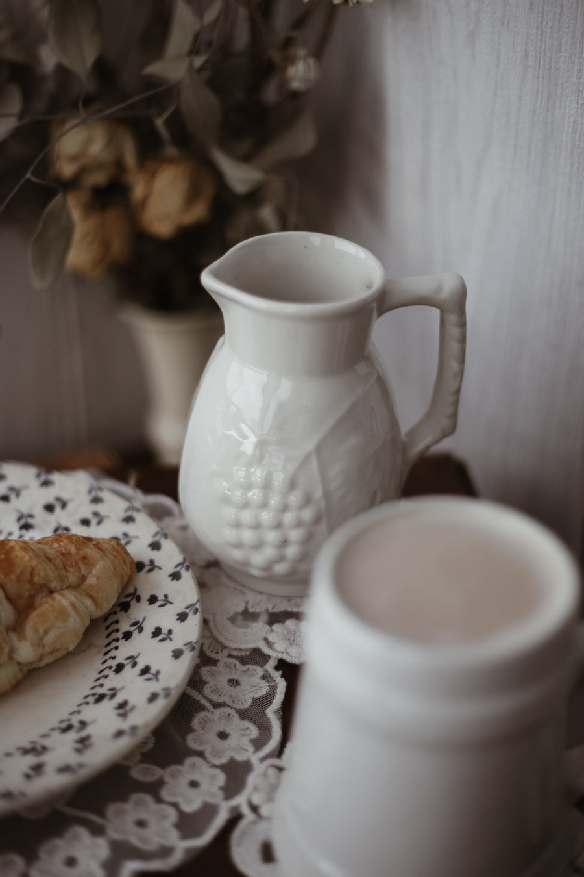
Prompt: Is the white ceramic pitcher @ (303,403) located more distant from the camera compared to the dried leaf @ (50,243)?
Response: no

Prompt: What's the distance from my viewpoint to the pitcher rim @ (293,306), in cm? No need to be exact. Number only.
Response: 45

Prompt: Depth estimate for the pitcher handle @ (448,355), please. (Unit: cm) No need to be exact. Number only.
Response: 52

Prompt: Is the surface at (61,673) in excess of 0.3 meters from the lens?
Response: yes

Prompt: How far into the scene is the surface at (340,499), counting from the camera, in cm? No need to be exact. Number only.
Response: 48

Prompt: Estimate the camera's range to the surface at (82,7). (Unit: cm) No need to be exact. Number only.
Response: 59

